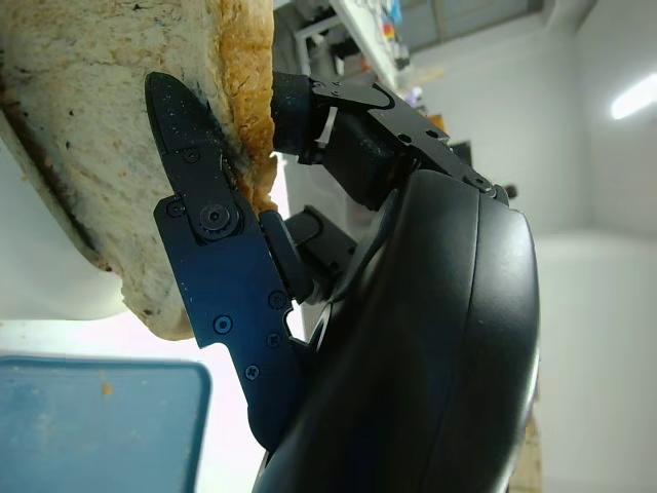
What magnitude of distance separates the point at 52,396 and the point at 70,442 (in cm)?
4.1

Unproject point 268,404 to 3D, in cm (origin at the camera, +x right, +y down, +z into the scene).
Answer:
(-1.1, 3.5, 6.6)

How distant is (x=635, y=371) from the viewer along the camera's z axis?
99.57 inches

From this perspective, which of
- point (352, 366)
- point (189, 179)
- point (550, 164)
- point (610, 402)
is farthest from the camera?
point (550, 164)

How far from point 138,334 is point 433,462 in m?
0.334

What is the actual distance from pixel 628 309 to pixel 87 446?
3.725 meters

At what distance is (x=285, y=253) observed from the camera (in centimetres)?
7.8

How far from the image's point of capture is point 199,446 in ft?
1.155

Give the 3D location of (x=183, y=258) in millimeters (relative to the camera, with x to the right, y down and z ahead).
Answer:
(-32, 4, 72)

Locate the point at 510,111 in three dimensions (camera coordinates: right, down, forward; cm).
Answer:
(219.3, -151.0, 354.2)

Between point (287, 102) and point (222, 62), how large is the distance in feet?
0.077

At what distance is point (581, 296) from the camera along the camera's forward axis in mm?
2803

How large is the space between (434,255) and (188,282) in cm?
5.4

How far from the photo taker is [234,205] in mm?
76

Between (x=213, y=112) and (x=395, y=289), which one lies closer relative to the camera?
(x=395, y=289)

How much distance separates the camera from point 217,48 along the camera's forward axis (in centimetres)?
8.4

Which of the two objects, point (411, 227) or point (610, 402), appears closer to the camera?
point (411, 227)

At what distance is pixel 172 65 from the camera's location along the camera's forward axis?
0.089 metres

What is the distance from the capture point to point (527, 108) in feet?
11.507

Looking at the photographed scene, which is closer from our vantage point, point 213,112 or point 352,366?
point 352,366

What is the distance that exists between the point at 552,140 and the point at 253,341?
4365 millimetres

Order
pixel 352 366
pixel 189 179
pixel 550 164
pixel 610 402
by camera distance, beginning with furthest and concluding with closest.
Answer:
pixel 550 164 > pixel 610 402 > pixel 189 179 > pixel 352 366

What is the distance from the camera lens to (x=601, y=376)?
2.655m
